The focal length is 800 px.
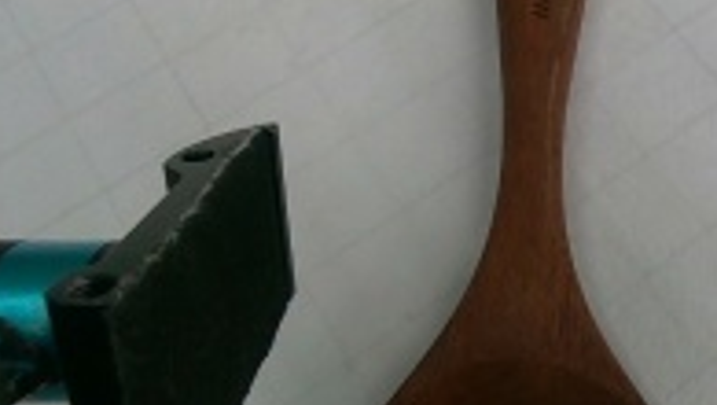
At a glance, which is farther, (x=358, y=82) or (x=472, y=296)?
(x=358, y=82)

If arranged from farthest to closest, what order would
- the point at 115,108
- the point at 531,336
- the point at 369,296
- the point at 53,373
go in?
the point at 115,108 → the point at 369,296 → the point at 531,336 → the point at 53,373

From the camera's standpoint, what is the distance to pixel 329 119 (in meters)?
0.17

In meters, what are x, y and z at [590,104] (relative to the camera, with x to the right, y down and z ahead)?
(0.048, -0.020, 0.161)

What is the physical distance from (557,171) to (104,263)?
100 mm

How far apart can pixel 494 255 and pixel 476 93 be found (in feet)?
0.13

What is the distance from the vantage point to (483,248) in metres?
0.15

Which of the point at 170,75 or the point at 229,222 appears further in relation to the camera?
the point at 170,75

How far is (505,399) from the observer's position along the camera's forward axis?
120 mm

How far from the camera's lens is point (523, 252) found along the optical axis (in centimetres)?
14.3

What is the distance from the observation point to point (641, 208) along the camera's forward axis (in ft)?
0.50

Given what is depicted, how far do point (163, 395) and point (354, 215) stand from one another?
3.65 inches

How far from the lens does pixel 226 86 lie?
0.583ft

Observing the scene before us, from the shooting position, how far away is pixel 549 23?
0.16 metres

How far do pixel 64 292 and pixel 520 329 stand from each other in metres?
0.09

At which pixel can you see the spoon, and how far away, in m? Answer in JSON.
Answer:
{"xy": [546, 119], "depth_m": 0.153}

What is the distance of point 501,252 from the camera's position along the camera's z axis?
144mm

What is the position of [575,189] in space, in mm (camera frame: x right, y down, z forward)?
(44, -2, 156)
